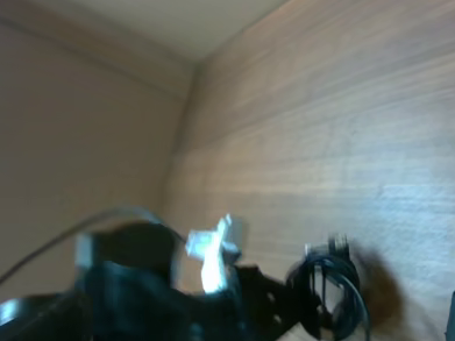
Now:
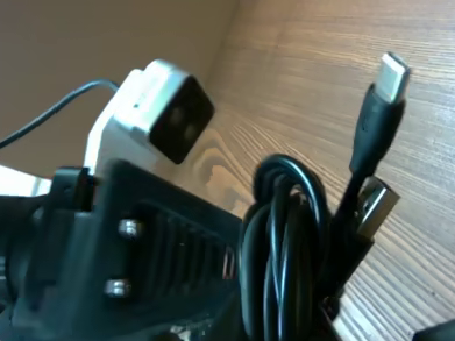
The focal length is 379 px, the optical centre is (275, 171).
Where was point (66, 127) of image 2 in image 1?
[25, 290]
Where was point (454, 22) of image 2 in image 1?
[303, 157]
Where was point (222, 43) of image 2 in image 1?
[161, 194]
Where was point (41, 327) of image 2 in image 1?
moved
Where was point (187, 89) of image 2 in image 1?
moved
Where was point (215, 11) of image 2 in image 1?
[152, 170]
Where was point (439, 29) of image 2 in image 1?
[297, 162]
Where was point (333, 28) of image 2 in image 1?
[238, 170]
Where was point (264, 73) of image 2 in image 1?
[196, 211]
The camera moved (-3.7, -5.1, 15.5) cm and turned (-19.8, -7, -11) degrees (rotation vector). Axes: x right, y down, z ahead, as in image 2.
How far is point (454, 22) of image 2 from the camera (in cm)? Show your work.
Same point in image 1: (303, 157)
Lens distortion: small
With the camera's turn undone = (303, 157) rotated by (19.8, 7, 11) degrees = (370, 29)
Shift in x = 370 − 454 = -84 px
Pixels from centre = 370 − 275 = 95 px
Depth = (focal length × move right − pixels from centre × move ahead) ÷ shift = (379 × (-3.7) − 95 × 15.5) ÷ (-84) = (-1402.3 − 1472.5) ÷ (-84) = -2874.8 ÷ (-84) = 34.2 cm
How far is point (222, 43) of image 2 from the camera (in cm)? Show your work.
Same point in image 1: (161, 194)
Lens distortion: small
With the camera's turn undone = (161, 194) rotated by (19.8, 7, 11) degrees = (216, 43)
Shift in x = 216 − 222 = -6 px, too small to triangulate
Estimated depth ≈ 82.2 cm
